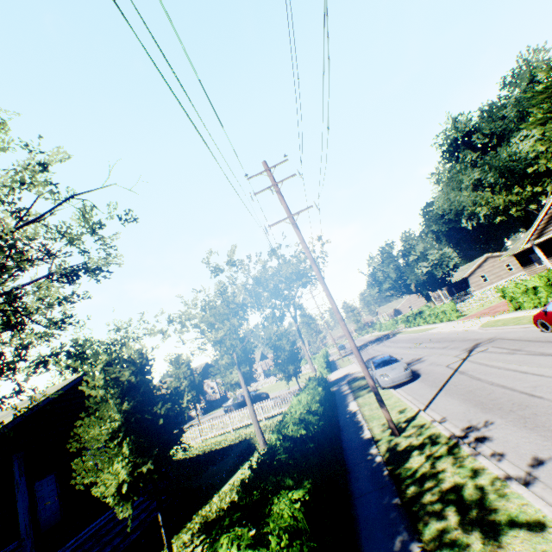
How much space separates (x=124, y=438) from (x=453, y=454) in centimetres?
870

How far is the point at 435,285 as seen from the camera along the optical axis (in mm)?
39281

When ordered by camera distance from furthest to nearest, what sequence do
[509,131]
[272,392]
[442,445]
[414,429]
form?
[509,131] > [272,392] > [414,429] > [442,445]

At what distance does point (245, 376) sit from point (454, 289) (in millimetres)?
56241

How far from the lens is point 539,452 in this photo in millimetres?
5867

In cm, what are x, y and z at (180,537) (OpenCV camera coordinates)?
(-306, 841, 887)

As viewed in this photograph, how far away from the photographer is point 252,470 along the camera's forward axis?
575cm

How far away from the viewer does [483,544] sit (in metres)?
4.27

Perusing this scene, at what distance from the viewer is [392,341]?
136 feet

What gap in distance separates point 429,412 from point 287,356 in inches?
567

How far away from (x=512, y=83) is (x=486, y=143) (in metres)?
14.2

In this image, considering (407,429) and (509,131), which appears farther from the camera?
(509,131)

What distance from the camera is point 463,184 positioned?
6450cm

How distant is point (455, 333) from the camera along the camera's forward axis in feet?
79.4

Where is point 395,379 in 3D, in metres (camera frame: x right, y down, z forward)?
(6.53, 5.64, 15.09)

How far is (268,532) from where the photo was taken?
3854mm

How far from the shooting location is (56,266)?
5496mm

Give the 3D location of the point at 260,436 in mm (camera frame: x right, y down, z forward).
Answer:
(-875, 8824, 15141)

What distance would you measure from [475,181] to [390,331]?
39126 millimetres

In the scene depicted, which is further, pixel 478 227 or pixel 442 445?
pixel 478 227

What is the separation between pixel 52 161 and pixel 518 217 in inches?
3348

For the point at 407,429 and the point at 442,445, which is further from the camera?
the point at 407,429

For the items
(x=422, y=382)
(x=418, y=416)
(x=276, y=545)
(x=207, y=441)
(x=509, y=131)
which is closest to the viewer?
(x=276, y=545)
